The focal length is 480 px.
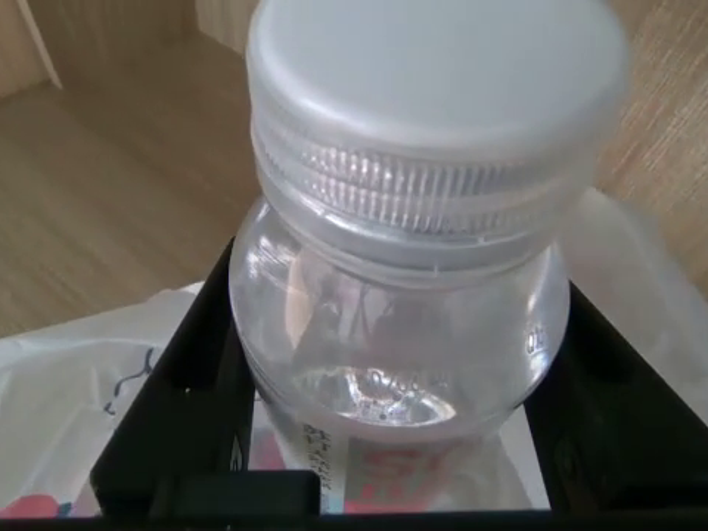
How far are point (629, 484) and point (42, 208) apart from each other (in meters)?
0.34

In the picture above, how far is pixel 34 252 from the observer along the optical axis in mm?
280

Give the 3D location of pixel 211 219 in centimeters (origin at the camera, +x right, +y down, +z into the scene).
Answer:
(-9.3, -3.0, 31.0)

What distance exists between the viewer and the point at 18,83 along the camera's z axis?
360 millimetres

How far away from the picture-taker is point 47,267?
274 millimetres

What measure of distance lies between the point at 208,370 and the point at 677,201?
268 millimetres

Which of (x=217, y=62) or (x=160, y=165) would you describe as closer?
(x=160, y=165)

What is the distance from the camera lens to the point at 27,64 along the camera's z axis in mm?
354

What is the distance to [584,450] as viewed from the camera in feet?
0.26

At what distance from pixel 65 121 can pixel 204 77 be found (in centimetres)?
11.6

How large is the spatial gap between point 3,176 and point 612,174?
0.38 m

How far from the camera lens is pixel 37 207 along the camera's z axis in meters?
0.30

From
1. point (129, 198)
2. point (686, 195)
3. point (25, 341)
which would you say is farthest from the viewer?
point (129, 198)

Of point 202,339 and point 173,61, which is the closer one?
point 202,339

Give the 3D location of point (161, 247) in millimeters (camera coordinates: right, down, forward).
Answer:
(-119, -11, 292)

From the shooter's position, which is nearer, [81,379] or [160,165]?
[81,379]

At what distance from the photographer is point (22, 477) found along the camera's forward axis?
0.15m

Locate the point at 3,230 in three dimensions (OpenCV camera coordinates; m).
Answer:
(-0.216, -0.021, 0.287)

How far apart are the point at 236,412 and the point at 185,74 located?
0.39 metres

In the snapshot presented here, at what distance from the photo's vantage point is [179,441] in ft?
0.23

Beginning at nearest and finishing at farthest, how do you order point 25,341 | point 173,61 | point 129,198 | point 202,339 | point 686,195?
point 202,339, point 25,341, point 686,195, point 129,198, point 173,61

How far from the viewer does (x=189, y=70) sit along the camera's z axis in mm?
407

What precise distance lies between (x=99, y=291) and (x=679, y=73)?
1.039ft
